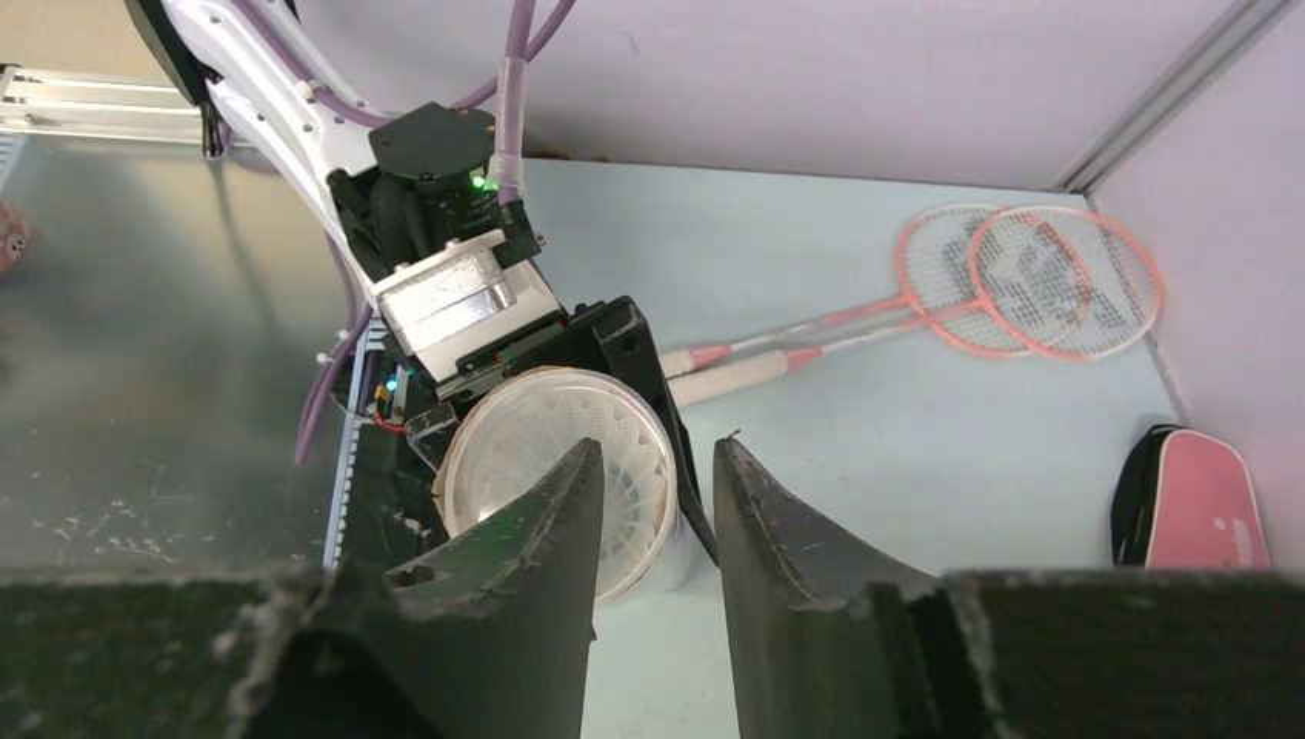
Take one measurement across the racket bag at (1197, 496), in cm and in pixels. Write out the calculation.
True size ≈ 13.5 cm
Edges: (1114, 496), (1253, 496)
Size in the image = 1253 - 1114 = 139 px
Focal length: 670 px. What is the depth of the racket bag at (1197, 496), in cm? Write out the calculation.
Distance = focal length * true size / size in the image = 670 * 13.5 / 139 = 65.1 cm
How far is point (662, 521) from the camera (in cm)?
15.4
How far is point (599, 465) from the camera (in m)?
0.142
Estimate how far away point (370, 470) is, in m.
0.552
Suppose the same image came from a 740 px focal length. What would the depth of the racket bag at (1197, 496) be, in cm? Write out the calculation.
Distance = focal length * true size / size in the image = 740 * 13.5 / 139 = 71.9 cm
